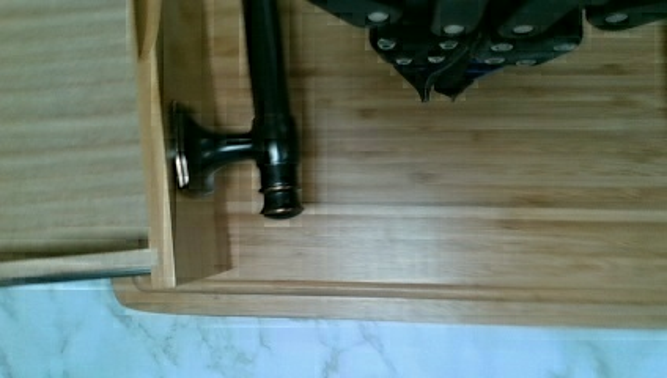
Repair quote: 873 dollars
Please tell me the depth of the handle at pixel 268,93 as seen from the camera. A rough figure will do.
about 275 mm
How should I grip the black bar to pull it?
Close the gripper around the long bar, away from its mount, and pull steadily straight out from the panel it is fixed to.
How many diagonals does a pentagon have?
A pentagon has five diagonals.
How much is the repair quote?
The repair quote is 873 dollars.
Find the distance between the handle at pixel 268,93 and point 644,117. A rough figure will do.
about 239 mm
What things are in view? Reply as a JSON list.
["black bar handle", "wooden board", "wooden drawer or box", "black gripper fingers", "marble-patterned surface"]
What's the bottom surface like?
It is a pale, marble-patterned surface with grey veins.
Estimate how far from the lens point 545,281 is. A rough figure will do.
about 314 mm
